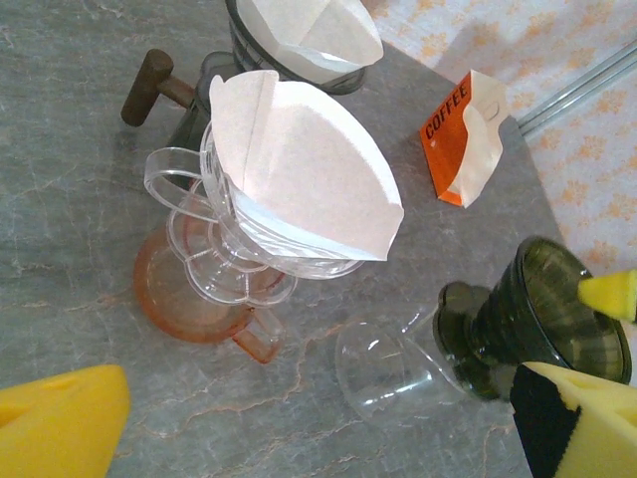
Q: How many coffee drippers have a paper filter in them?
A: Two drippers have a paper filter in them.
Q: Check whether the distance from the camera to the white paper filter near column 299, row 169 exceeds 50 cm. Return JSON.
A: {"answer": false}
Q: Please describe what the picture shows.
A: Several coffee drippers, some lined with paper filters, stand on a grey marbled surface with a clear glass vessel, an orange-tinted mug and a small coffee packet, while yellow gripper fingers show at the edges.
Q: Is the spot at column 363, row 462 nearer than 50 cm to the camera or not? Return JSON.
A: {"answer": true}
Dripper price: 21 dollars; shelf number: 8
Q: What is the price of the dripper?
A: 21 dollars
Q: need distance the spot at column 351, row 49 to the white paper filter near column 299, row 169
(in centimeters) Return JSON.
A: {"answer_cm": 11.2}
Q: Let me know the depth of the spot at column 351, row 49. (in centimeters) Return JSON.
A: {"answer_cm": 24.9}
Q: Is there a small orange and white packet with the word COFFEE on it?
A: Yes, a packet like that is standing on the grey surface.
